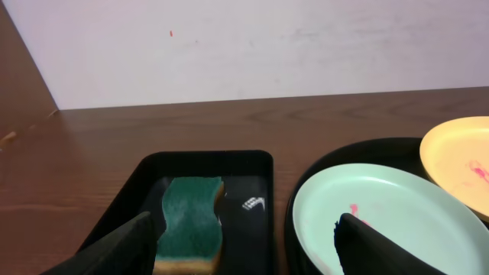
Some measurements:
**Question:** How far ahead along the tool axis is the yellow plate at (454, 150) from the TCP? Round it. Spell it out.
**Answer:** twenty-three centimetres

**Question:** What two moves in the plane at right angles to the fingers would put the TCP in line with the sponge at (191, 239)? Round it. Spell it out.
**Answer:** left five centimetres; down thirteen centimetres

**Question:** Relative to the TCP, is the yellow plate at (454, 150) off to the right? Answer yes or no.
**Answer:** yes

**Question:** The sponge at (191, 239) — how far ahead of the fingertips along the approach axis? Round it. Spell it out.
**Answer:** eleven centimetres

